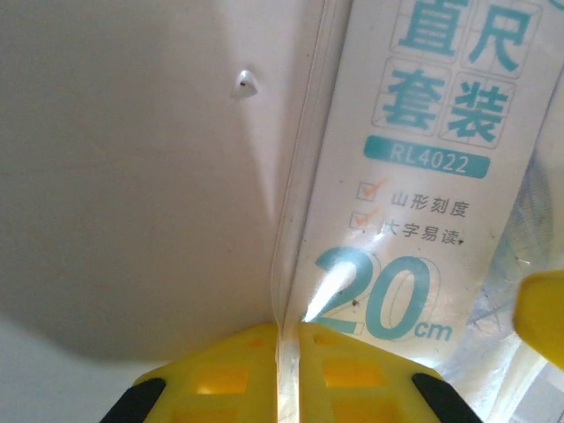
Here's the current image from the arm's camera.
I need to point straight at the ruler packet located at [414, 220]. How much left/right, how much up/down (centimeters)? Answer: 3.0 cm to the right, 3.4 cm up
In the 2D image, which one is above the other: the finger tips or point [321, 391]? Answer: the finger tips
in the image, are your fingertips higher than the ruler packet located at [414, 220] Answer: no
